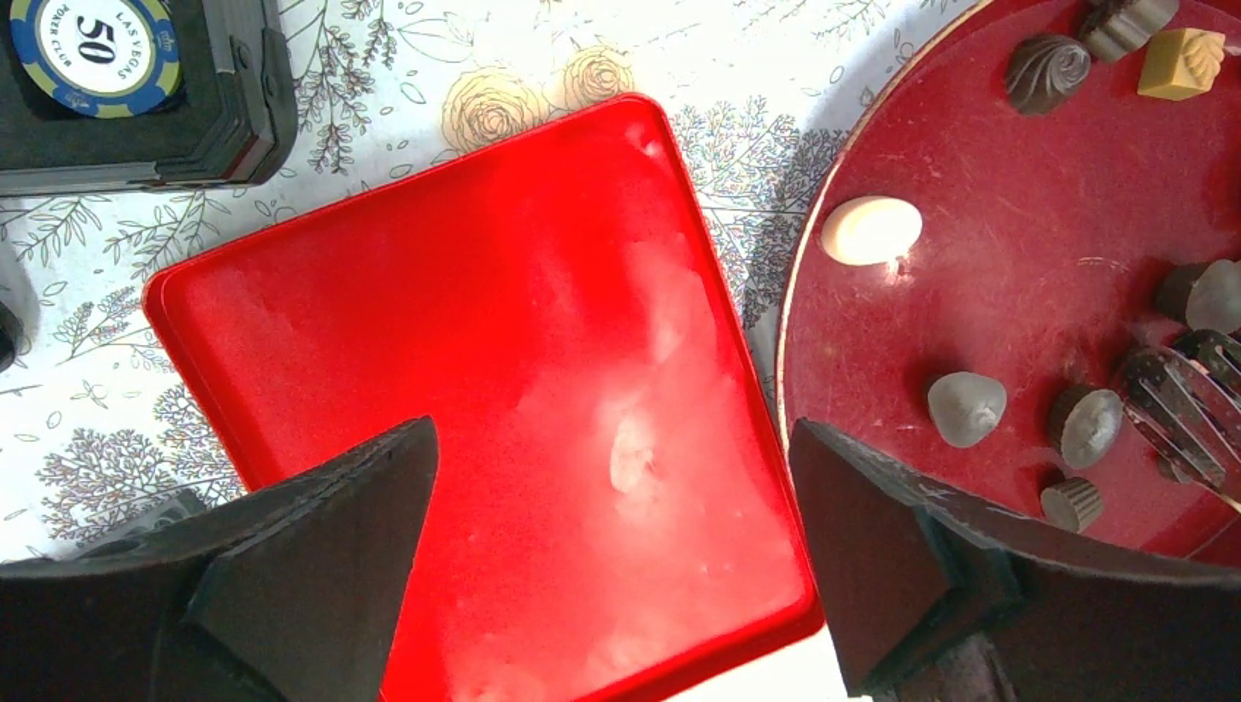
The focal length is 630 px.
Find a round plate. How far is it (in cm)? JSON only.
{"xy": [1074, 198], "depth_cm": 26.6}
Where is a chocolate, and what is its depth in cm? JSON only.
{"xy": [1048, 65], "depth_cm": 23.5}
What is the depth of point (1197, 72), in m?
0.246
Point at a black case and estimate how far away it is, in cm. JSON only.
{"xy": [217, 139], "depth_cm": 17.5}
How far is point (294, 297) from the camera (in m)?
0.235
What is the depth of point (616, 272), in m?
0.249
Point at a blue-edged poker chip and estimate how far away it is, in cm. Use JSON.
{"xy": [97, 47], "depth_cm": 17.0}
